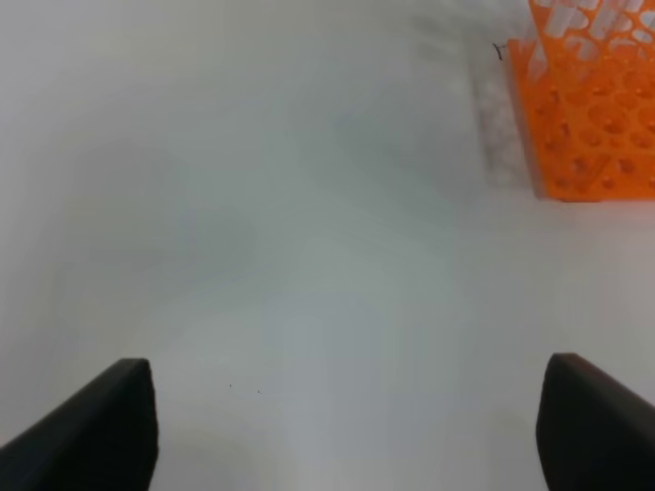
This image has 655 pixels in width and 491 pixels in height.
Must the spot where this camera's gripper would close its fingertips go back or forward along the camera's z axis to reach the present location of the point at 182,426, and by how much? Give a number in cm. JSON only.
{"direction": "forward", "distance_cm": 20.4}

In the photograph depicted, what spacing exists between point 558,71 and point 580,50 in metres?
0.030

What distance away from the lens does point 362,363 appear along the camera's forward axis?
0.359 m

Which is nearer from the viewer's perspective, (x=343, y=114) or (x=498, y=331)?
(x=498, y=331)

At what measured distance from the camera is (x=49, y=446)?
8.8 cm

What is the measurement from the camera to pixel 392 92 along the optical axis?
507mm

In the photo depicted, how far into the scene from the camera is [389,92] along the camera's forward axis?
50.7 centimetres

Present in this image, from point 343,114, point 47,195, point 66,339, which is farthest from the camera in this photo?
point 343,114

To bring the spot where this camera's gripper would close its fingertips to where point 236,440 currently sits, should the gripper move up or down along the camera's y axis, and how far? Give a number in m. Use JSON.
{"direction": "down", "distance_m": 0.070}

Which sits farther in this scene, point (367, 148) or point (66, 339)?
point (367, 148)

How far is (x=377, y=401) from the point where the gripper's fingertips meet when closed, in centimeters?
23.0

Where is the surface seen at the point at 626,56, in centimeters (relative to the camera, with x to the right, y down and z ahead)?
(20.9, -13.6, 44.5)

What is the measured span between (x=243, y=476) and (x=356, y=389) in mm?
76

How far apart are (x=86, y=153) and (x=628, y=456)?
1.380 ft

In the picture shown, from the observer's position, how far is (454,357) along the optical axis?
1.203 feet

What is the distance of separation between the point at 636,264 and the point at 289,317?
23.6cm

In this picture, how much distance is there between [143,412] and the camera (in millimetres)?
115

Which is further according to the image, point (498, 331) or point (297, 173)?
point (297, 173)

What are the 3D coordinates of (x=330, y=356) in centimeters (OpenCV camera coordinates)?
(-0.2, 6.2, 36.0)

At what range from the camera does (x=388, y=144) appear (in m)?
0.470

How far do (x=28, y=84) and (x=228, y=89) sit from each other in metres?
0.151

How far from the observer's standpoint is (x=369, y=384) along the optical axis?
1.153 feet

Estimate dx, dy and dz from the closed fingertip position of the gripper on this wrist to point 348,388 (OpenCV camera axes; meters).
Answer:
(0.005, 0.048, 0.225)

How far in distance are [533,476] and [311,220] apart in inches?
8.05

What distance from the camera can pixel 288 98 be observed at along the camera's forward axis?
49.3 cm

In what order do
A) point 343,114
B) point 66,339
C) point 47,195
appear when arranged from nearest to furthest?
point 66,339
point 47,195
point 343,114

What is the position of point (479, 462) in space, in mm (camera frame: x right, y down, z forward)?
(78, 113, 331)
